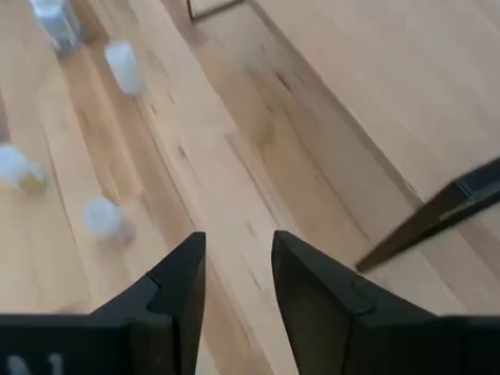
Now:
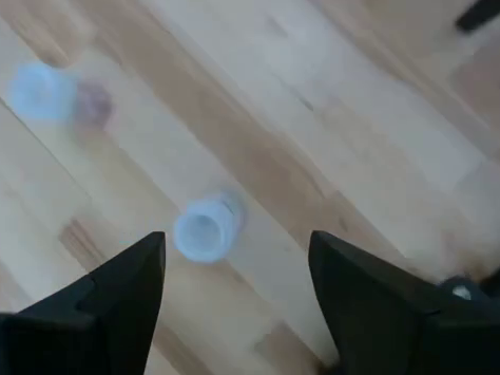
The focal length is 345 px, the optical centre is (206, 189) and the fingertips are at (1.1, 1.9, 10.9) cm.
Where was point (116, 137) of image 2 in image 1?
[126, 260]
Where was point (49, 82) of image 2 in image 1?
[109, 213]
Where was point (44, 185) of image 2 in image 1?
[63, 273]
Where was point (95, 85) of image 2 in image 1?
[131, 223]
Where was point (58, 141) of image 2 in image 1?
[89, 249]
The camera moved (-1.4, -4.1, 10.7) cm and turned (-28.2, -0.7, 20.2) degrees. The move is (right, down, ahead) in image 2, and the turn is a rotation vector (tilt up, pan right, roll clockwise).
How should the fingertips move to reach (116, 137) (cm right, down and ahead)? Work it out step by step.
Same point in image 1: (126, 260)
Lens distortion: small
Without the rotation = (126, 260) rotated by (28.2, 0.7, -20.2) degrees = (129, 113)
Disparity in y = 113 - 137 = -24 px
Pixels from centre = 113 - 189 = -76 px
Depth = (focal length * move down - pixels from centre * move ahead) / disparity = (345 * (-4.1) - (-76) * 10.7) / (-24) = (-1414.5 - (-813.2)) / (-24) = -601.3 / (-24) = 25.1 cm
Right of the camera = (x - centre x) * depth / focal length = (116 - 206) * 25.1 / 345 = -6.5 cm
Down from the camera = (y - centre y) * depth / focal length = (137 - 189) * 25.1 / 345 = -3.8 cm
Offset = (right, down, depth) - fingertips = (-6.5, -3.8, 25.1) - (1.1, 1.9, 10.9) = (-7.6, -5.7, 14.2) cm
Is that point where the fingertips would close? no
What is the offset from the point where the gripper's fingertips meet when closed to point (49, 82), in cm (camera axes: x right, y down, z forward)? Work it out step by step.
Same point in image 1: (109, 213)
Lens distortion: small
Without the rotation = (109, 213) rotated by (28.2, 0.7, -20.2) degrees = (91, 73)
Disparity in x = 91 - 49 = 42 px
Pixels from centre = 91 - 206 = -115 px
Depth = (focal length * move right - pixels from centre * move ahead) / disparity = (345 * (-1.4) - (-115) * 10.7) / 42 = (-483 - (-1230.5)) / 42 = 747.5 / 42 = 17.8 cm
Right of the camera = (x - centre x) * depth / focal length = (49 - 206) * 17.8 / 345 = -8.1 cm
Down from the camera = (y - centre y) * depth / focal length = (82 - 189) * 17.8 / 345 = -5.5 cm
Offset = (right, down, depth) - fingertips = (-8.1, -5.5, 17.8) - (1.1, 1.9, 10.9) = (-9.2, -7.4, 6.9) cm
Is that point where the fingertips would close? no
